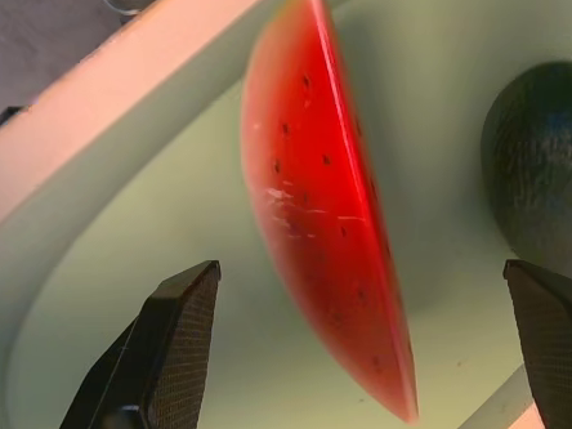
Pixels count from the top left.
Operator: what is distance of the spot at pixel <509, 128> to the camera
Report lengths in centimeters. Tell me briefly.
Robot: 18.7 centimetres, roughly.
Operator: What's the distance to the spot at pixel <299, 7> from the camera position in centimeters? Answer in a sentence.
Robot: The spot at pixel <299, 7> sits about 13.7 centimetres away.
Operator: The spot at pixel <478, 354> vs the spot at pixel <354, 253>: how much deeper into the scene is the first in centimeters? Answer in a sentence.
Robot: It's 7.1 centimetres deeper.
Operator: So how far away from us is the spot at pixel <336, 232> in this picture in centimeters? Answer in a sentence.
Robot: It's about 15.0 centimetres away.
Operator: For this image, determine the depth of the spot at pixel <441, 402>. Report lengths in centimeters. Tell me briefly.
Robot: Approximately 22.0 centimetres.
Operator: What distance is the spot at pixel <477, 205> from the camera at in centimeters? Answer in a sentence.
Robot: It's 21.3 centimetres away.
